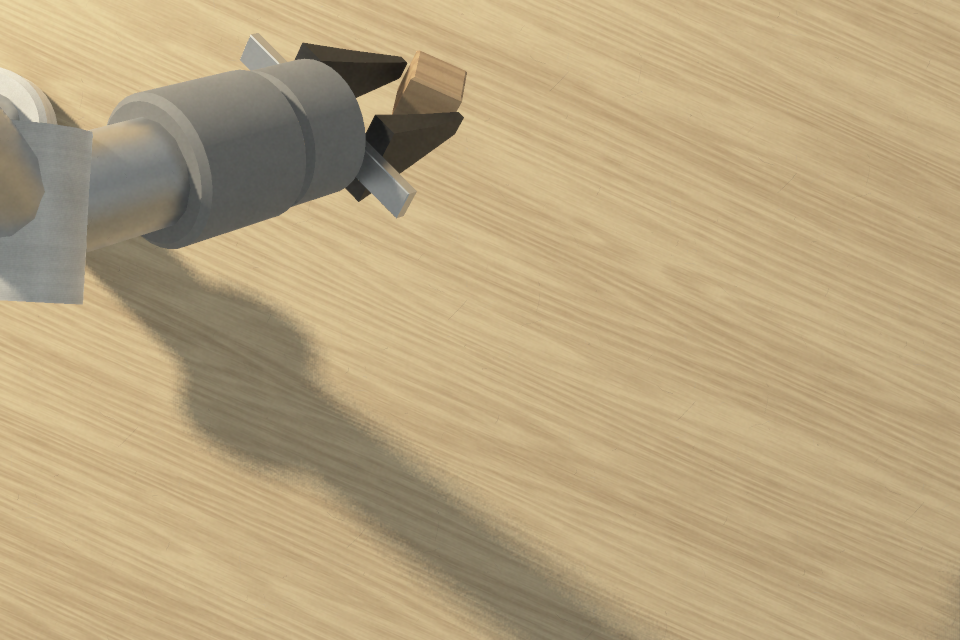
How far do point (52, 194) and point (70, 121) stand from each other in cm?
54.3

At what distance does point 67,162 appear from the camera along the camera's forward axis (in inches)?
24.16

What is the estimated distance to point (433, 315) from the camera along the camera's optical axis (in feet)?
3.71

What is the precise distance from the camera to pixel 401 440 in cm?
113.2

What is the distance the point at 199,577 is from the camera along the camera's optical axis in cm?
113.3

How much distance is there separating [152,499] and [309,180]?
1.562ft

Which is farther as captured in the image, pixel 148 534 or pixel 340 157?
pixel 148 534

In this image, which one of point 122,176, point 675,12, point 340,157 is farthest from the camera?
point 675,12

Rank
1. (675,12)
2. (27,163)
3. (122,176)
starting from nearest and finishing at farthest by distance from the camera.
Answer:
(27,163), (122,176), (675,12)

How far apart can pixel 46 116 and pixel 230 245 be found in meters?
0.14

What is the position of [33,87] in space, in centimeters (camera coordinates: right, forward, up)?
(-29.0, 110.3, 15.1)

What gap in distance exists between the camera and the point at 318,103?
2.343 feet

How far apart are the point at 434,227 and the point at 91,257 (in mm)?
230

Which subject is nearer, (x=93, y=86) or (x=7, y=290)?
(x=7, y=290)

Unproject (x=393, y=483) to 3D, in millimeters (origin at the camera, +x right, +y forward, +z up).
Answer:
(-58, 1132, -109)

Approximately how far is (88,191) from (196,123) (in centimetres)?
5.7

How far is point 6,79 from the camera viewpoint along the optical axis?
1097 millimetres

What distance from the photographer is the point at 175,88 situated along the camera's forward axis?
679 millimetres

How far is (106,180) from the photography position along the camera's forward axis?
63.7cm

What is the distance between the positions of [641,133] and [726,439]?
8.34 inches

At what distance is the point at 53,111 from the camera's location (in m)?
1.12

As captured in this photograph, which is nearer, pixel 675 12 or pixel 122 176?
pixel 122 176

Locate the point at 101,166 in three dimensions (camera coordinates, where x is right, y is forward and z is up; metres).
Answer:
(-0.142, 0.637, 0.058)
